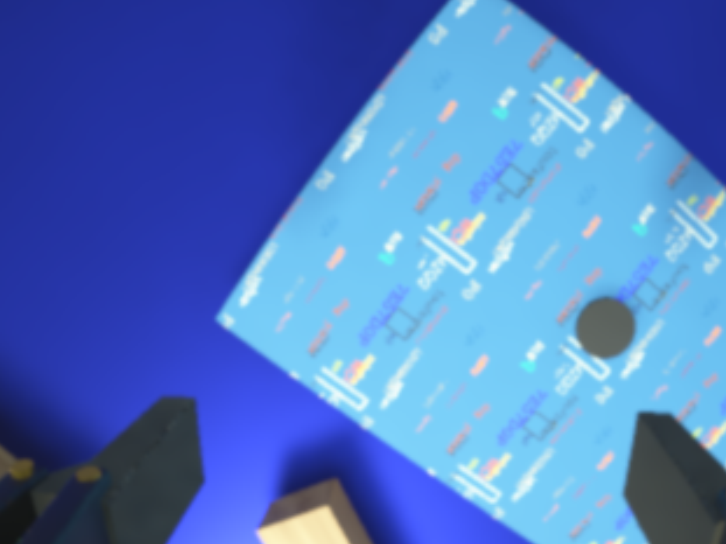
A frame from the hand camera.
How far back from the lens is pixel x=22, y=241 (cm)? Format: JSON
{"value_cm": 22.1}

How far away does the coin near x=605, y=328 sit from the point where this was shot (cm)? Format: JSON
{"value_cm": 19.0}

Range to the book near x=500, y=272 (cm)? Format: JSON
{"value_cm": 19.3}

how far away is pixel x=281, y=99 from the camera in this shot
Answer in cm. Format: JSON
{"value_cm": 20.4}

Report the depth value at pixel x=503, y=346. Answer in cm. Format: JSON
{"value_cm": 19.6}

i need the depth for pixel x=40, y=201
Answer in cm. Format: JSON
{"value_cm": 21.8}

how far is pixel x=503, y=346 from the book near x=500, y=272 in real life
Answer in cm. Format: JSON
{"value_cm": 2.4}

